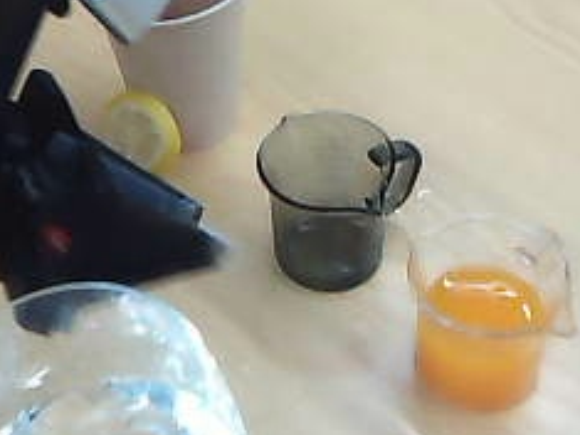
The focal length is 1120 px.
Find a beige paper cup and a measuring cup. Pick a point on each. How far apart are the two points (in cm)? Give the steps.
Beige paper cup: at (181, 63), depth ~ 51.4 cm
Measuring cup: at (334, 174), depth ~ 48.1 cm
Difference in the image plane ~ 8.4 cm
Depth difference = 51.4 - 48.1 = 3.3 cm
Distance = sqrt(difference in the image plane**2 + depth difference**2) = sqrt(8.4**2 + 3.3**2) = 9.0 cm
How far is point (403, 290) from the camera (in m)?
0.498
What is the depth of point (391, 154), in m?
0.482
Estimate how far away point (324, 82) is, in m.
0.595
